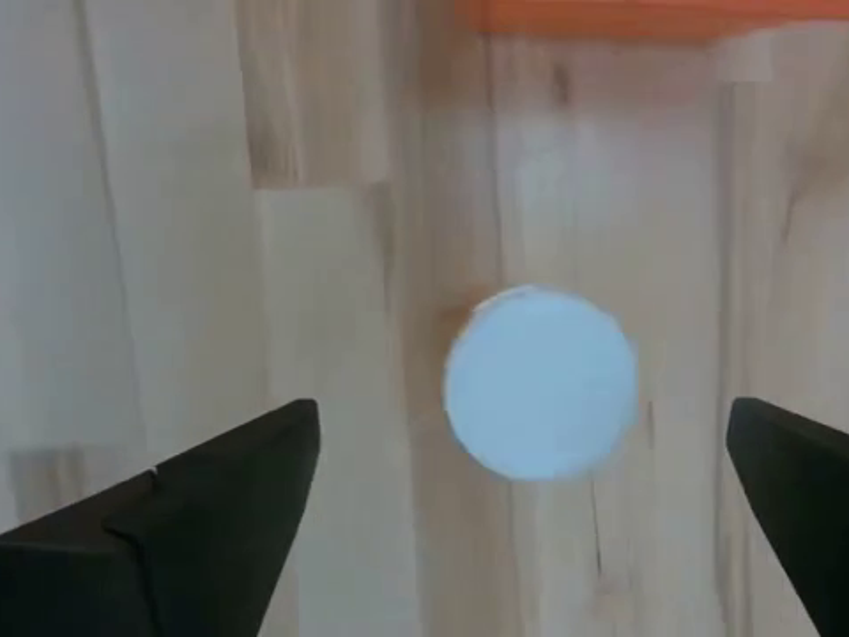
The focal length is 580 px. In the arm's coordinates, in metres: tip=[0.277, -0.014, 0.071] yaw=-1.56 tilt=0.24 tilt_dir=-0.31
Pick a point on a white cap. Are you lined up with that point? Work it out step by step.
White cap: pixel (542, 365)
Spot straight below the gripper: (507, 392)
Gap right in the image: about 0.008 m
Gap up in the image: about 0.006 m
Image right, in the arm's axes = (cos(yaw), sin(yaw)) = (cos(-1.56), sin(-1.56)) = (0.011, -1.000)
Image up, in the arm's axes = (-sin(yaw), cos(yaw)) = (1.000, 0.011)
Move = gap right * image right + gap up * image up = 0.008 * (0.011, -1.000) + 0.006 * (1.000, 0.011) = (0.006, -0.008) m
New position = tip + move = (0.277, -0.014) + (0.006, -0.008) = (0.283, -0.022) m
Length of the move = sqrt(0.006^2 + (-0.008)^2) = 0.010 m
Lined up (within 0.02 m)? 0.010 < 0.02, so yes
